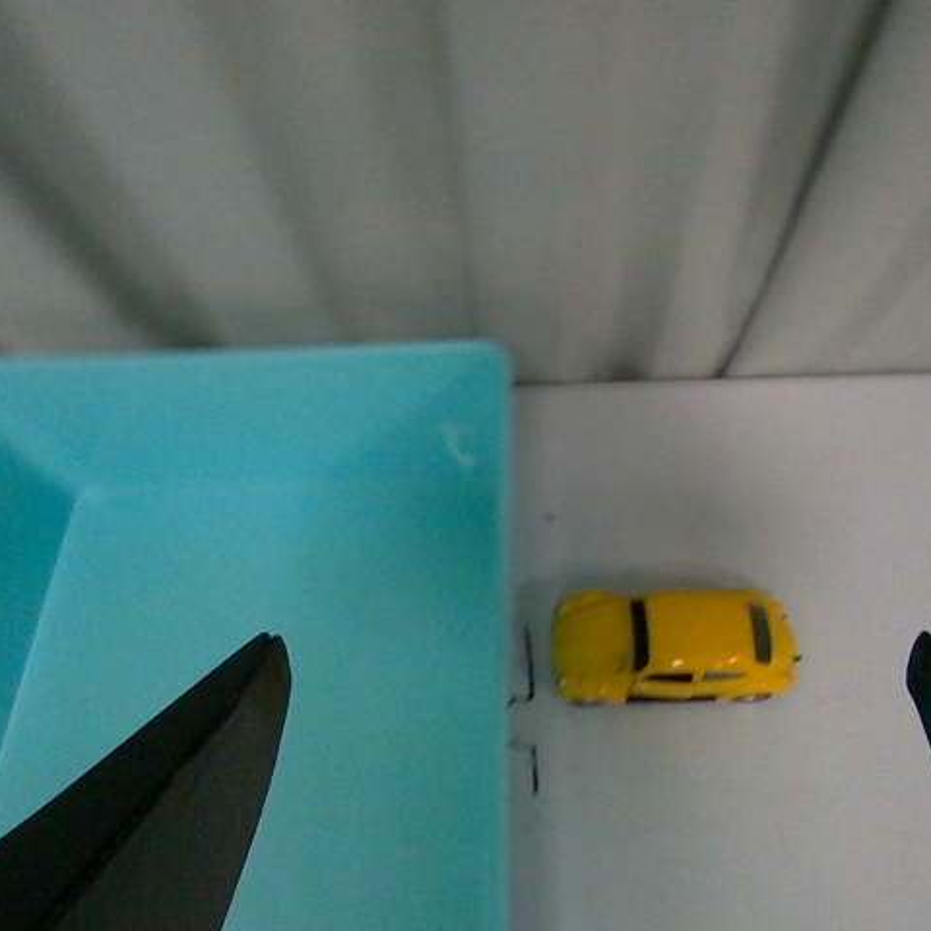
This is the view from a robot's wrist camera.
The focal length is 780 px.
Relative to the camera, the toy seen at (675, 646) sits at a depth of 31 cm.
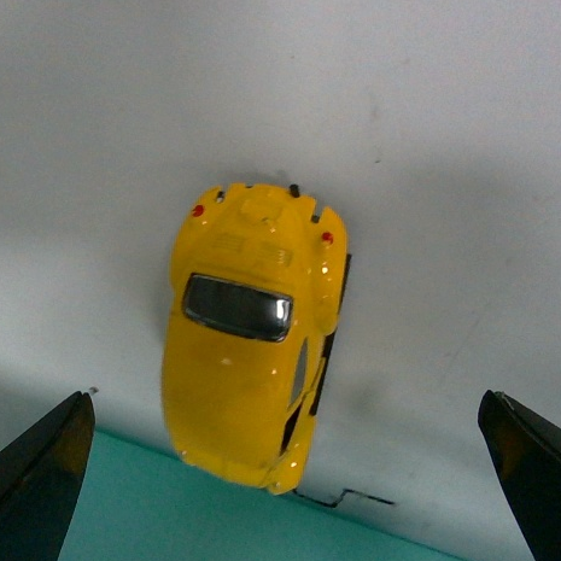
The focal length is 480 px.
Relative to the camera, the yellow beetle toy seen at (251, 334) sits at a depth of 11 cm.
